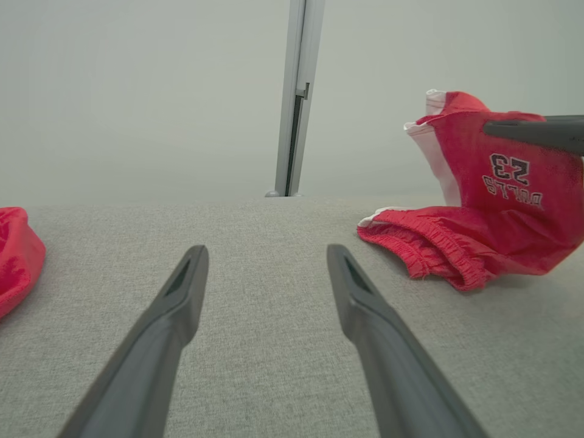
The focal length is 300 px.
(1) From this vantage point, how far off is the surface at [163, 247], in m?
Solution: 0.295 metres
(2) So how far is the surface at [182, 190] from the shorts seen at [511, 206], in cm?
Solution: 64.7 centimetres
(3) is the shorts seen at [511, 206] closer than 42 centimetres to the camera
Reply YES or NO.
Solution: YES
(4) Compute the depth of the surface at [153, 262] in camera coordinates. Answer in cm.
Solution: 27.3 centimetres
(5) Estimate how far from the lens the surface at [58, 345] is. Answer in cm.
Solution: 18.7 centimetres
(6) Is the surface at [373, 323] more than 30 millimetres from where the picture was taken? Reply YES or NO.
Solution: YES
